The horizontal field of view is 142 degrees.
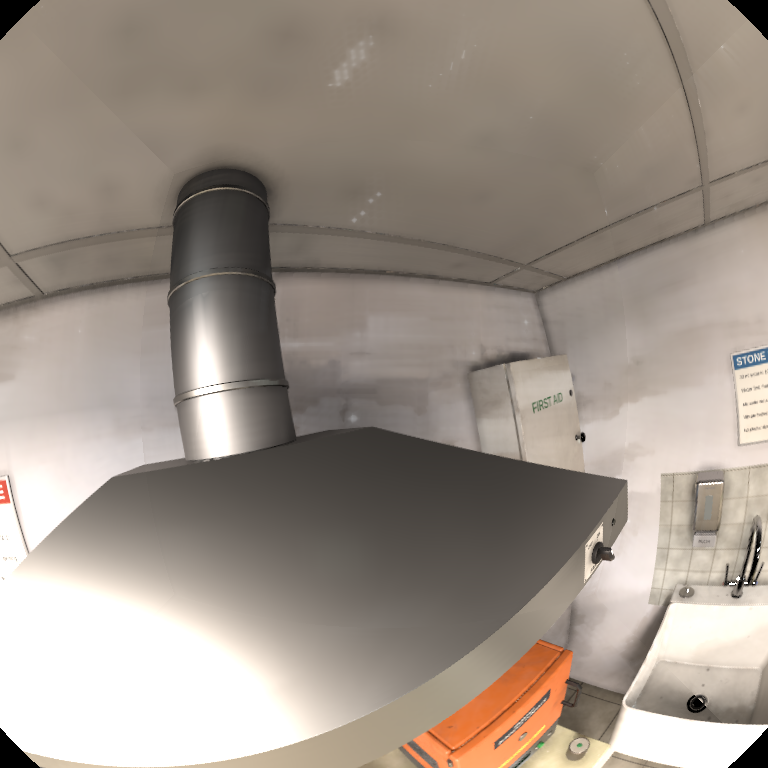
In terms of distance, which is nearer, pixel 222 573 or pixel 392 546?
pixel 222 573

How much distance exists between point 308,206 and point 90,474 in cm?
59.8

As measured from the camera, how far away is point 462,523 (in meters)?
0.26

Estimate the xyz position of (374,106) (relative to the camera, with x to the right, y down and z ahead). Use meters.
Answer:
(-0.011, -0.310, 0.249)

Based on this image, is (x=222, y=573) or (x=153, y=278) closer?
(x=222, y=573)

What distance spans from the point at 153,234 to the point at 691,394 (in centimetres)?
141.0

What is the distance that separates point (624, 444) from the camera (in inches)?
34.78

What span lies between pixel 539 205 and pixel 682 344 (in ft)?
2.33

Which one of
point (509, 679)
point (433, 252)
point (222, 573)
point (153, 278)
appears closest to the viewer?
point (222, 573)

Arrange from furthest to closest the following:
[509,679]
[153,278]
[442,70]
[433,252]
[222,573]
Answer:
[433,252] > [153,278] > [509,679] > [442,70] > [222,573]

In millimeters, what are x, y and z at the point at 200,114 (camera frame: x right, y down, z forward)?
(-189, -278, 193)

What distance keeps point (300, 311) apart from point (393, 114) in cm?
43.6

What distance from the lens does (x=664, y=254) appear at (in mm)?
658

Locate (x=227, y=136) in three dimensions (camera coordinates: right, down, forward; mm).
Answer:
(-175, -277, 238)

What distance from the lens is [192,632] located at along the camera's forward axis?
128 millimetres

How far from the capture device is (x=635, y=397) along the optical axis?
2.749 feet

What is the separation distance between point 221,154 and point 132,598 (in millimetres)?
442

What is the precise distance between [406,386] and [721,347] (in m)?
1.01

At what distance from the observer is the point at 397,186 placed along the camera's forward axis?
41.3 centimetres

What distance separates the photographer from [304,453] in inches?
11.03

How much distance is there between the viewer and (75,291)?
1.217ft

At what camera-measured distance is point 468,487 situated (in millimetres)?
292

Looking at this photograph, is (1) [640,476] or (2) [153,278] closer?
(2) [153,278]
